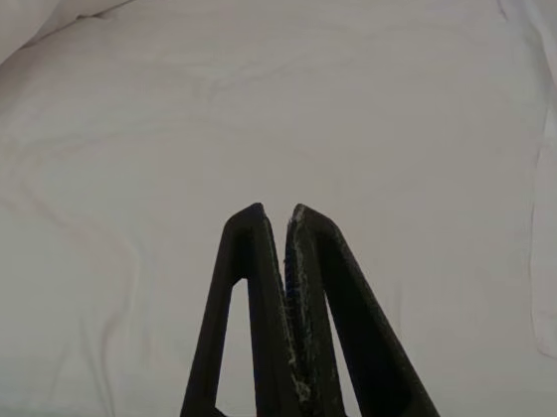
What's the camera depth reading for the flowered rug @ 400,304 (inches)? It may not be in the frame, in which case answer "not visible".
not visible
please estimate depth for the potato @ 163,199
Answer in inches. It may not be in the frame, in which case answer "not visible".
not visible
